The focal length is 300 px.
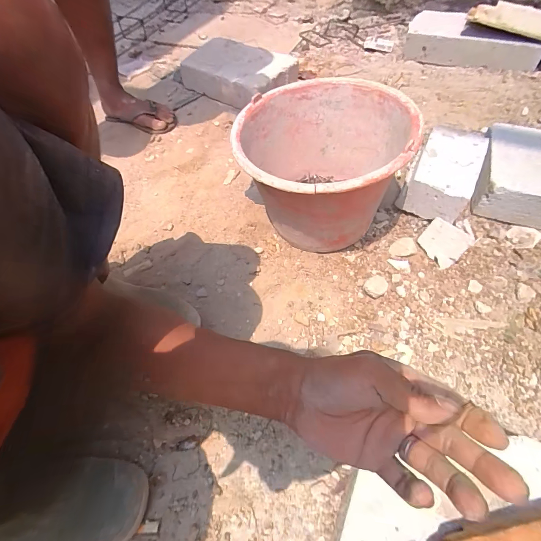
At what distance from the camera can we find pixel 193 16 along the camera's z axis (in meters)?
1.378

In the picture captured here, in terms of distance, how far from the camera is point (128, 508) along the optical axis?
1.211 feet

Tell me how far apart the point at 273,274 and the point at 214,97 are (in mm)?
633

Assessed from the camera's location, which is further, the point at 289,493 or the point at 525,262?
the point at 525,262

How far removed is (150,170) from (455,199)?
66.4 centimetres

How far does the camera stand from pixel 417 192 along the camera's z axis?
54.6 cm

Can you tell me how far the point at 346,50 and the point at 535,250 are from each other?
906 mm

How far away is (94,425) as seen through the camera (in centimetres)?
42.3

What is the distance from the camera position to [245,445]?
1.407 ft

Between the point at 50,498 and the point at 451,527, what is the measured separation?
0.446 metres

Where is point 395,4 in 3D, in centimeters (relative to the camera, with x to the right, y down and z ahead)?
(42.8, -90.7, 103.5)

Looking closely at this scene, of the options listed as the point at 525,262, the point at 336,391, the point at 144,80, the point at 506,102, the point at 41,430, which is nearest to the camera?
the point at 336,391

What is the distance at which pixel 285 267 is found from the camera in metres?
0.563

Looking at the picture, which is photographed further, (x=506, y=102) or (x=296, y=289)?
(x=506, y=102)

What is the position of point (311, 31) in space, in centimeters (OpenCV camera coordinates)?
(15.4, -89.9, 114.2)

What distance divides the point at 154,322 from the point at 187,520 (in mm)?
276

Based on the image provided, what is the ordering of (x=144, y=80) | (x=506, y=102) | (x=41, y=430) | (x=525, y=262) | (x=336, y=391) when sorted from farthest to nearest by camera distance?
(x=144, y=80), (x=506, y=102), (x=525, y=262), (x=41, y=430), (x=336, y=391)

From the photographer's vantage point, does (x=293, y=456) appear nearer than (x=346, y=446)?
No

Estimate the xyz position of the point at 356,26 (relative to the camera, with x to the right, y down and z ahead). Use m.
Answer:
(0.314, -0.892, 1.108)

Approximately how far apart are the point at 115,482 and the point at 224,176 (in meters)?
0.598

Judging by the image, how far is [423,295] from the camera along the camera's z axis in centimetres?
51.5

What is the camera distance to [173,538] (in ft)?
1.242

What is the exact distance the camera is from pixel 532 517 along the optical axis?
282 millimetres
